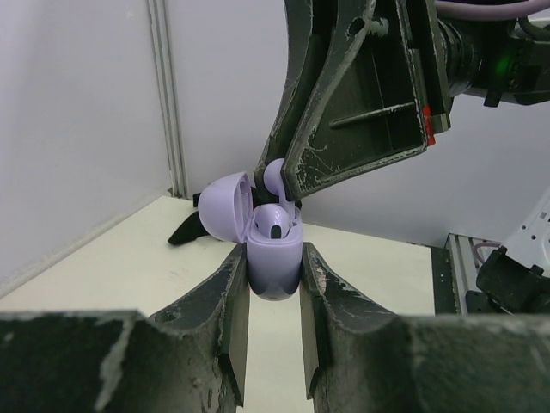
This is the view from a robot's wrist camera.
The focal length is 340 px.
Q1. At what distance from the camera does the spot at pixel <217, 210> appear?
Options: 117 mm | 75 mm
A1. 117 mm

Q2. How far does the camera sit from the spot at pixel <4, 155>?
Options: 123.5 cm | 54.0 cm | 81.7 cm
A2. 54.0 cm

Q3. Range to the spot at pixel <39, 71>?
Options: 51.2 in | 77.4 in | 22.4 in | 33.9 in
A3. 22.4 in

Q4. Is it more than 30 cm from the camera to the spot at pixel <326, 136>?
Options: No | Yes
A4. No

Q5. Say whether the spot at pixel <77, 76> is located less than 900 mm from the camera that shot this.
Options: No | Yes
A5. Yes

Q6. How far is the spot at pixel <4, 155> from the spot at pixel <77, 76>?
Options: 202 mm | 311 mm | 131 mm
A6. 202 mm

